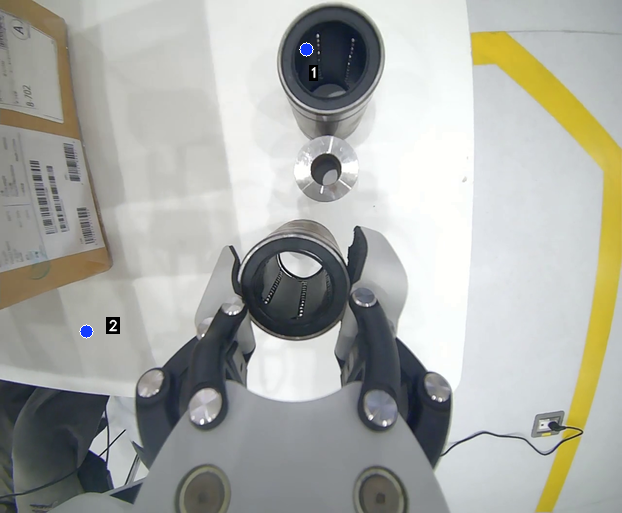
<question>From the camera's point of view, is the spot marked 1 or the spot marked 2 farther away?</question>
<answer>The spot marked 2.</answer>
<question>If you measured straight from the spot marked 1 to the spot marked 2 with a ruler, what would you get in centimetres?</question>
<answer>34.9 cm.</answer>
